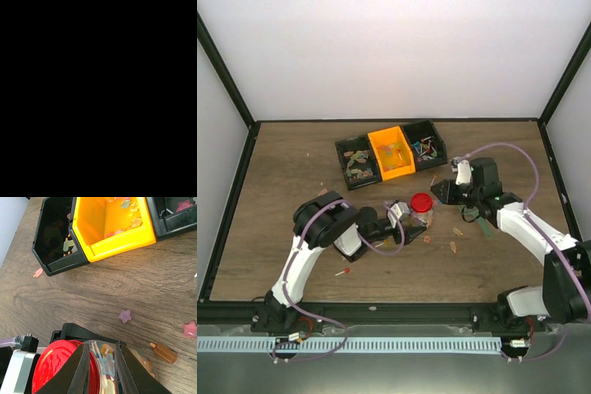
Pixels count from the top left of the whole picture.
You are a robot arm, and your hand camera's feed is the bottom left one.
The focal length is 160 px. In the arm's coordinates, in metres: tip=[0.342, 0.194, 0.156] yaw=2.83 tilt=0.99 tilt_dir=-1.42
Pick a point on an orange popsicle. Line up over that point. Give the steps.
Orange popsicle: at (164, 353)
Where the gripper would land: (163, 359)
Error right in the picture ≈ 0.003 m
Error up in the picture ≈ 0.008 m
Picture right, in the arm's axes = (cos(yaw), sin(yaw)) = (cos(2.83), sin(2.83)) = (-0.952, 0.307)
Picture up, in the arm's axes = (-sin(yaw), cos(yaw)) = (-0.307, -0.952)
Move = error right * picture right + error up * picture up = 0.003 * (-0.952, 0.307) + 0.008 * (-0.307, -0.952) = (-0.005, -0.007) m
Goal = tip + move = (0.342, 0.194) + (-0.005, -0.007) = (0.337, 0.187) m
Length of the move = sqrt((-0.005)^2 + (-0.007)^2) = 0.009 m
Lined up before the move (within 0.02 m)? 0.009 < 0.02, so yes
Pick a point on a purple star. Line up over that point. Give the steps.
Purple star: at (124, 316)
Where the gripper would land: (163, 359)
Error right in the picture ≈ -0.049 m
Error up in the picture ≈ 0.064 m
Picture right, in the arm's axes = (cos(yaw), sin(yaw)) = (cos(2.83), sin(2.83)) = (-0.952, 0.307)
Picture up, in the arm's axes = (-sin(yaw), cos(yaw)) = (-0.307, -0.952)
Move = error right * picture right + error up * picture up = -0.049 * (-0.952, 0.307) + 0.064 * (-0.307, -0.952) = (0.027, -0.076) m
Goal = tip + move = (0.342, 0.194) + (0.027, -0.076) = (0.369, 0.118) m
Length of the move = sqrt(0.027^2 + (-0.076)^2) = 0.081 m
Lined up before the move (within 0.02 m)? 0.081 >= 0.02, so no
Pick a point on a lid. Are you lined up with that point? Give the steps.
Lid: at (56, 365)
Where the gripper would land: (163, 359)
Error right in the picture ≈ -0.046 m
Error up in the picture ≈ -0.006 m
Picture right, in the arm's axes = (cos(yaw), sin(yaw)) = (cos(2.83), sin(2.83)) = (-0.952, 0.307)
Picture up, in the arm's axes = (-sin(yaw), cos(yaw)) = (-0.307, -0.952)
Move = error right * picture right + error up * picture up = -0.046 * (-0.952, 0.307) + (-0.006) * (-0.307, -0.952) = (0.046, -0.008) m
Goal = tip + move = (0.342, 0.194) + (0.046, -0.008) = (0.388, 0.186) m
Length of the move = sqrt(0.046^2 + (-0.008)^2) = 0.047 m
Lined up (within 0.02 m)? 0.047 >= 0.02, so no
